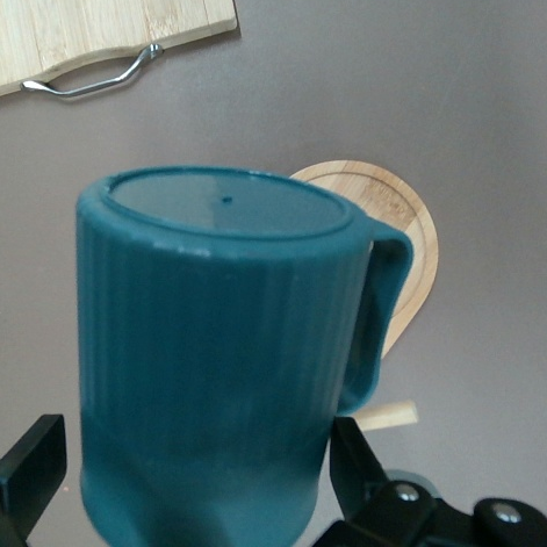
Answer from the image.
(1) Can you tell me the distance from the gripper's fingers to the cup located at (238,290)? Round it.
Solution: Approximately 9 cm.
